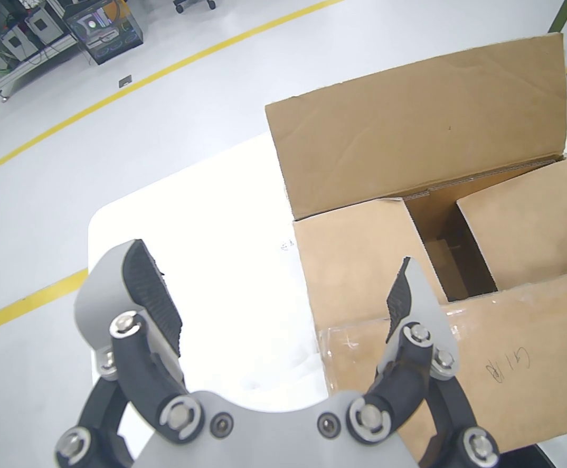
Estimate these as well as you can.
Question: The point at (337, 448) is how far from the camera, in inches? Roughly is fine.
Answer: approx. 2 inches

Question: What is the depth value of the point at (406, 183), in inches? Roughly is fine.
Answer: approx. 11 inches

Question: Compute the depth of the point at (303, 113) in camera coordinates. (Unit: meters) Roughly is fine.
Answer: approx. 0.26 meters

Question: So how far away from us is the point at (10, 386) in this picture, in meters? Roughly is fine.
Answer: approx. 1.06 meters

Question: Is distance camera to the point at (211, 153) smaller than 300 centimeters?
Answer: yep

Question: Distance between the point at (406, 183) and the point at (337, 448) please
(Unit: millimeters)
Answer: approx. 279 millimeters

